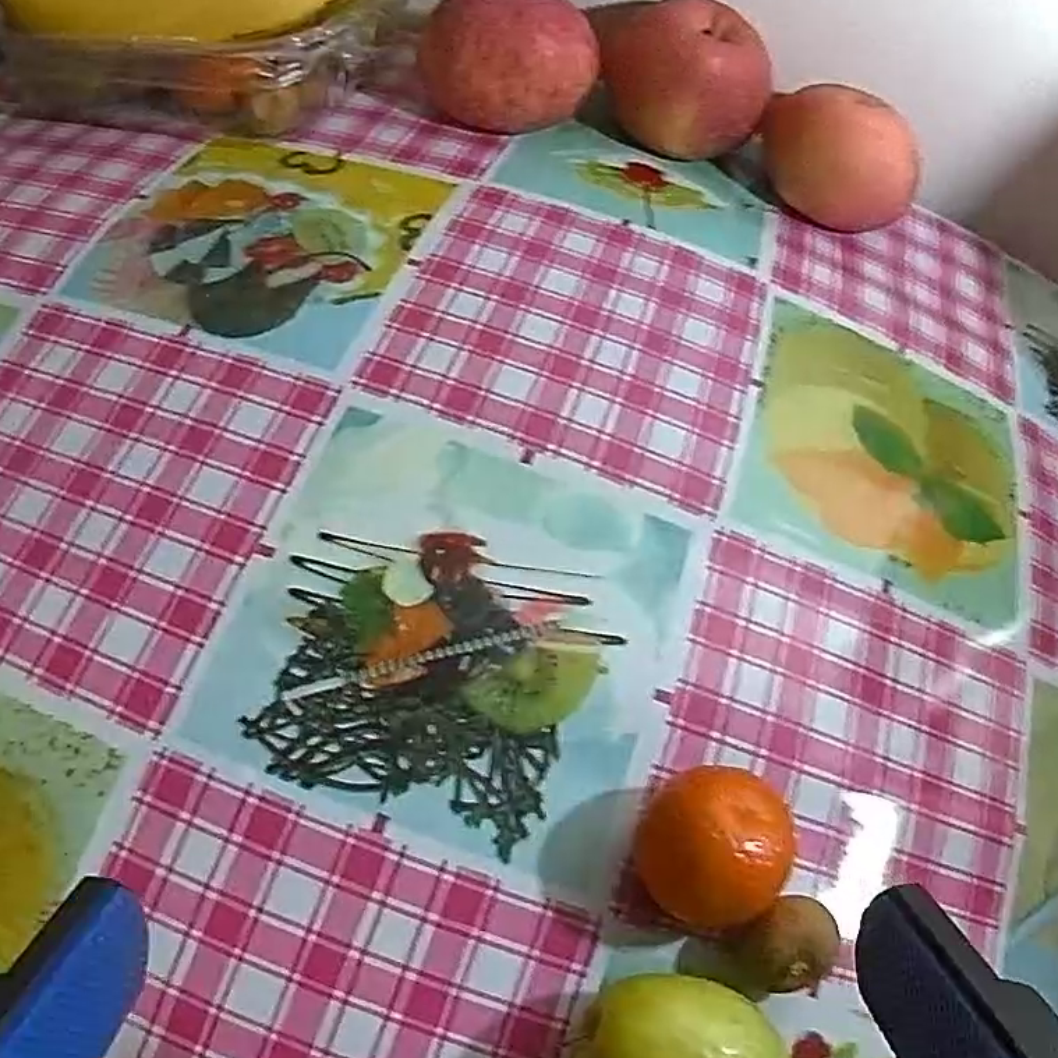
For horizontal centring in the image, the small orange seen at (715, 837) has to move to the left.
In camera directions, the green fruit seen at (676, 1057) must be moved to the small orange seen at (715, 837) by 1.2 cm right, 4.3 cm up and 2.4 cm forward.
